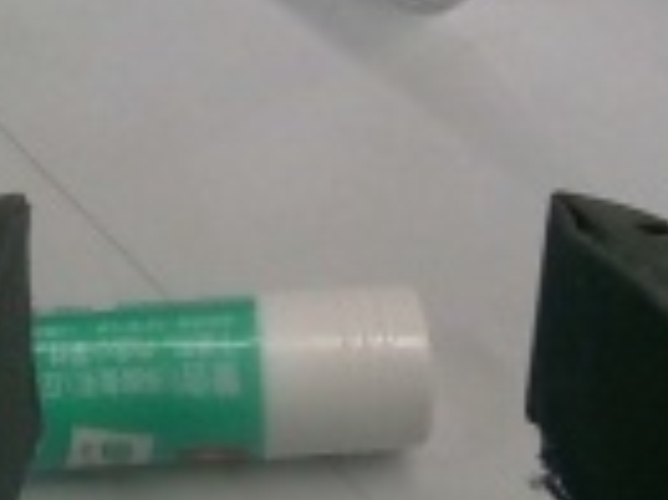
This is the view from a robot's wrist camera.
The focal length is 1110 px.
[request] How much distance separates the camera from the spot at column 201, row 165?
[reply] ~21.5 centimetres
[request] distance from camera to the spot at column 33, row 145?
[reply] ~21.4 centimetres
[request] Which object has the greater depth, the spot at column 379, row 237 or the spot at column 119, row 456?
[reply] the spot at column 379, row 237
[request] I'd like to know which is nearer the camera: the spot at column 400, row 441 or the spot at column 451, row 84.
[reply] the spot at column 400, row 441
